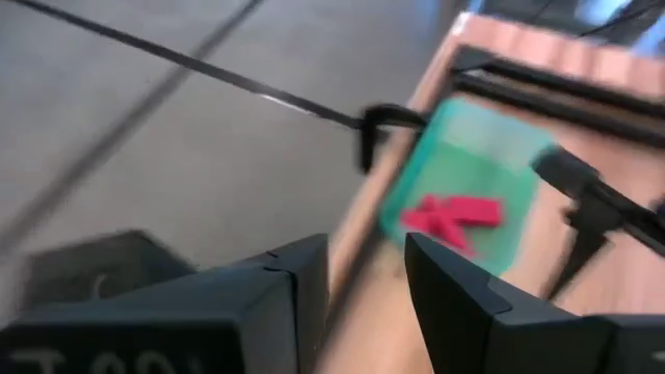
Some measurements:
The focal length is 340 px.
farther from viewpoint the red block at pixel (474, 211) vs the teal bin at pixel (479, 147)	teal bin
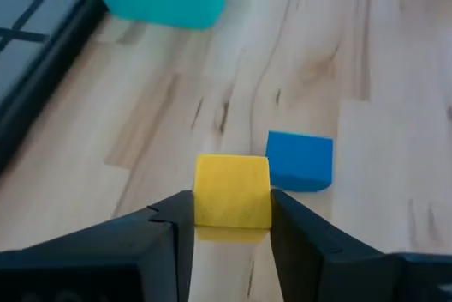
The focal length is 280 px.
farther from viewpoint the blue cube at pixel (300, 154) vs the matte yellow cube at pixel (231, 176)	blue cube
